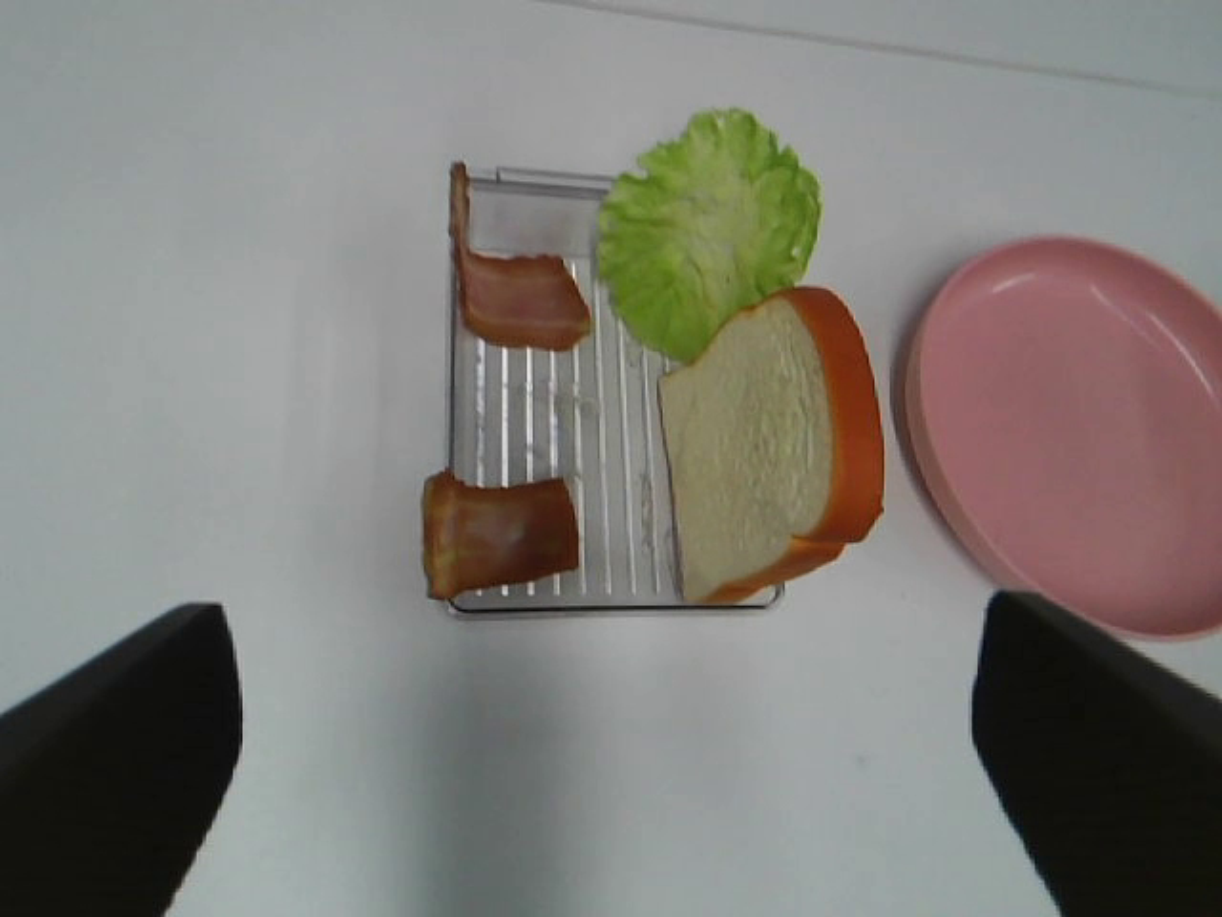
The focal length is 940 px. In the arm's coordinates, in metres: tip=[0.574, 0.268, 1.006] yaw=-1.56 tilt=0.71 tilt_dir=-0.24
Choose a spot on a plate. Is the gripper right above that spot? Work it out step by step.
Plate: pixel (1062, 383)
Spot straight below the gripper: (445, 706)
Error right in the image ≈ 0.305 m
Error up in the image ≈ 0.164 m
Image right, in the arm's axes = (cos(yaw), sin(yaw)) = (cos(-1.56), sin(-1.56)) = (0.011, -1.000)
Image up, in the arm's axes = (-sin(yaw), cos(yaw)) = (1.000, 0.011)
Move = error right · image right + error up · image up = 0.305 · (0.011, -1.000) + 0.164 · (1.000, 0.011) = (0.167, -0.303) m
Goal = tip + move = (0.574, 0.268) + (0.167, -0.303) = (0.741, -0.035) m
Distance to move = √(0.167² + (-0.303)²) = 0.346 m
Lined up (within 0.02 m)? 0.346 ≥ 0.02, so no
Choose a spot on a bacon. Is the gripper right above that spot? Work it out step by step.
Bacon: pixel (524, 300)
Spot straight below the gripper: (445, 706)
Error right in the image ≈ 0.025 m
Error up in the image ≈ 0.181 m
Image right, in the arm's axes = (cos(yaw), sin(yaw)) = (cos(-1.56), sin(-1.56)) = (0.011, -1.000)
Image up, in the arm's axes = (-sin(yaw), cos(yaw)) = (1.000, 0.011)
Move = error right · image right + error up · image up = 0.025 · (0.011, -1.000) + 0.181 · (1.000, 0.011) = (0.181, -0.023) m
Goal = tip + move = (0.574, 0.268) + (0.181, -0.023) = (0.755, 0.245) m
Distance to move = √(0.181² + (-0.023)²) = 0.182 m
Lined up (within 0.02 m)? 0.182 ≥ 0.02, so no
